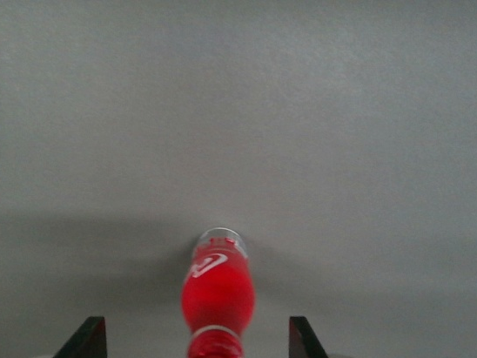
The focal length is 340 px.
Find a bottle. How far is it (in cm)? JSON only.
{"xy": [217, 293], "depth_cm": 20.5}
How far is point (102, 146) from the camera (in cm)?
32.2
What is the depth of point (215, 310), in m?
0.193
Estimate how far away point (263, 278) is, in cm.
34.4
